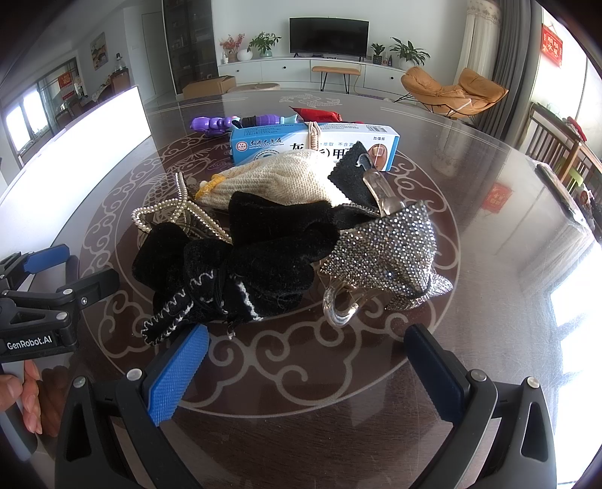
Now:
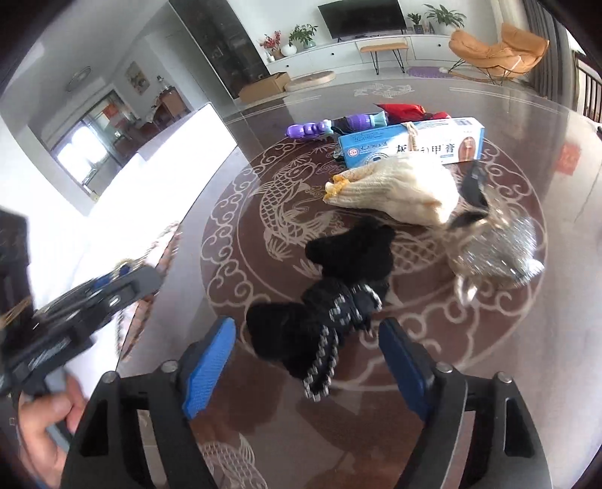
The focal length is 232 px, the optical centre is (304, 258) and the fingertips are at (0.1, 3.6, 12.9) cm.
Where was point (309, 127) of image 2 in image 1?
[215, 121]
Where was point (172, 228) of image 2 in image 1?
[67, 212]
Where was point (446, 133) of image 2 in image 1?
[354, 137]
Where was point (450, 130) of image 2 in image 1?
[359, 135]
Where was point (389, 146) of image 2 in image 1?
[284, 144]
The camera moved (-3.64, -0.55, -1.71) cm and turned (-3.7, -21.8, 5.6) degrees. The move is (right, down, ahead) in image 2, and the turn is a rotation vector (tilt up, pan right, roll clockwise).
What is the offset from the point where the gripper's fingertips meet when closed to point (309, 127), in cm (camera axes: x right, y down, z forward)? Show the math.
In image 1: (215, 121)
Lens distortion: too large to triangulate
Depth ≈ 24.6 cm
Right of the camera ≈ 0.5 cm
Down from the camera ≈ -15.7 cm
Offset = (right, down, depth) - fingertips = (0.5, -15.7, 24.6) - (0.1, 3.6, 12.9) = (0.4, -19.3, 11.7) cm
If I closed now, would that point be between the fingertips? no
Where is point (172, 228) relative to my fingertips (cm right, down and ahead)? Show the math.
In image 1: (67, 212)
Lens distortion: too large to triangulate
Depth ≈ 29.2 cm
Right of the camera ≈ -19.0 cm
Down from the camera ≈ -4.3 cm
Offset = (right, down, depth) - fingertips = (-19.0, -4.3, 29.2) - (0.1, 3.6, 12.9) = (-19.1, -7.9, 16.3) cm
If I closed now, would that point be between the fingertips? no
